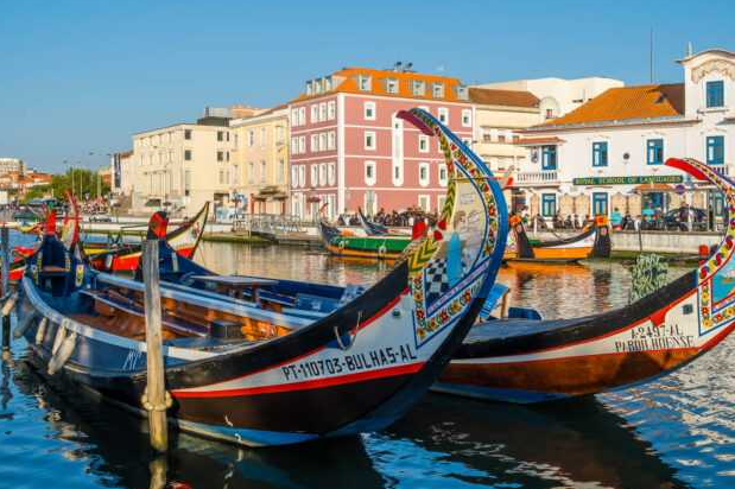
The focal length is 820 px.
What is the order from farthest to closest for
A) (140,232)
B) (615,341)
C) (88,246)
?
(140,232), (88,246), (615,341)

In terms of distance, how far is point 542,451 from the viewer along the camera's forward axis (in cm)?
999

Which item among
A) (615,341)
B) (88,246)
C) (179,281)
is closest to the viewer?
(615,341)

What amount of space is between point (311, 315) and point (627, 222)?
103ft

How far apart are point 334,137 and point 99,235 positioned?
20.0 metres

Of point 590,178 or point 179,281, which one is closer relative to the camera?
point 179,281

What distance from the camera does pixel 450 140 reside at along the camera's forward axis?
8077 millimetres

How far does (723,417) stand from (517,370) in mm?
2893

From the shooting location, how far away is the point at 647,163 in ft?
142

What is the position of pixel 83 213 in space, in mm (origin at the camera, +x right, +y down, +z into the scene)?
(-27557, -3078, 80390)

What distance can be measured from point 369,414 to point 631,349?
392 centimetres

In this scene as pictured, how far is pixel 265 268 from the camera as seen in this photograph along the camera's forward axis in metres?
35.6

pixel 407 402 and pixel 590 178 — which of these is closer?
pixel 407 402

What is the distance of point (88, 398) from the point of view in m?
12.9

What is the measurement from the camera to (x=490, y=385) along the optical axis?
11.8 m

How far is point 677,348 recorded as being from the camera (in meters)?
10.6

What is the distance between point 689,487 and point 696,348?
2.34m

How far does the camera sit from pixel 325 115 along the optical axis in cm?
6439

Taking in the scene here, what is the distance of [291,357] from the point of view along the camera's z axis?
892 centimetres

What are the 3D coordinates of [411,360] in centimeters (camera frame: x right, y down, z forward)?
(45, 119, 844)

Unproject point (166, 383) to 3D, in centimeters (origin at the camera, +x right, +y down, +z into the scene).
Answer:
(-243, 169, 1005)

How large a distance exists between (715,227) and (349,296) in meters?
30.6

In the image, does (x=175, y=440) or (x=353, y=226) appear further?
(x=353, y=226)
